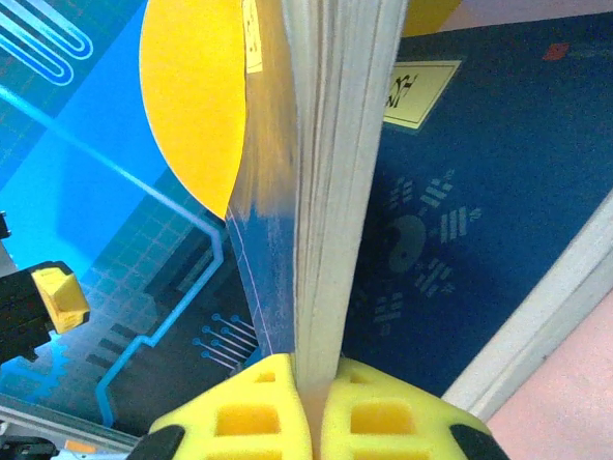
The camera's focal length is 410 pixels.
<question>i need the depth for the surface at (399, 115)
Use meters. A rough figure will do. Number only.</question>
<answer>0.17</answer>
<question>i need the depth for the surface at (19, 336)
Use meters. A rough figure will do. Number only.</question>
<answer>0.34</answer>
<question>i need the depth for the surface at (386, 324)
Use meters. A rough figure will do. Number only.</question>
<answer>0.12</answer>
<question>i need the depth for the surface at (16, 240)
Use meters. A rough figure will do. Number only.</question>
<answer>0.72</answer>
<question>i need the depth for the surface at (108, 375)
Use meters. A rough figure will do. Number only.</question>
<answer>0.87</answer>
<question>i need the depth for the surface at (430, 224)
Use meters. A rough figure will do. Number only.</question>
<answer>0.13</answer>
